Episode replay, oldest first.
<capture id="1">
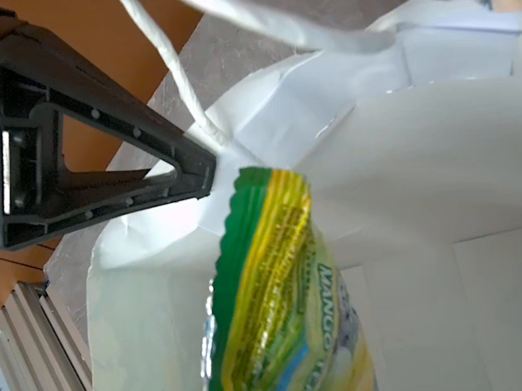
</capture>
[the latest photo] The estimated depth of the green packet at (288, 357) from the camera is 9.8cm.
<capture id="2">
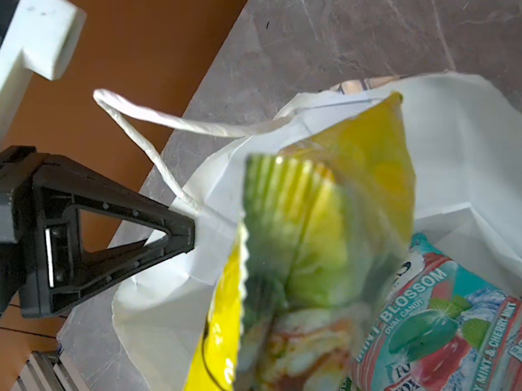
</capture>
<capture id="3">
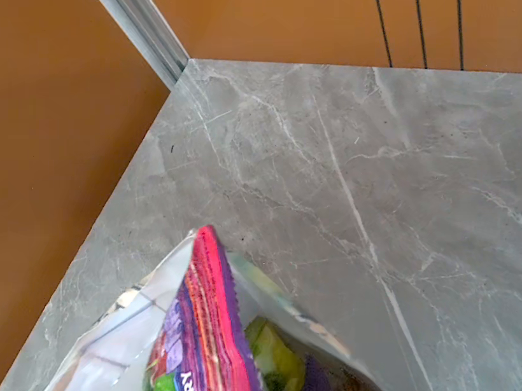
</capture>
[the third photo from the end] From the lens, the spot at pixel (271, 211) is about 10.1cm away.
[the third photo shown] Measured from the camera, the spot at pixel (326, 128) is 51.1cm away.
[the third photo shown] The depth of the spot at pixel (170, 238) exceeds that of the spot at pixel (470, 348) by 18.0cm.
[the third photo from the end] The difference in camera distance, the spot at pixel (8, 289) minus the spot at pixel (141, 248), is 42.6cm.
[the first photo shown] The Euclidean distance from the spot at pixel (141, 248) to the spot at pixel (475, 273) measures 27.3cm.
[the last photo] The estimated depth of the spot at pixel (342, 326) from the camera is 39.0cm.
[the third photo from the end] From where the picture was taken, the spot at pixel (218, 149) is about 18.1cm away.
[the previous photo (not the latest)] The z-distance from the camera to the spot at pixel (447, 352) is 29.9cm.
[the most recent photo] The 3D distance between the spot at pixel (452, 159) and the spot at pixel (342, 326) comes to 18.2cm.
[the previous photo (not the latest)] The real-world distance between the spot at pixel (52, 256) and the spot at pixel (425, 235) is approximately 30.7cm.
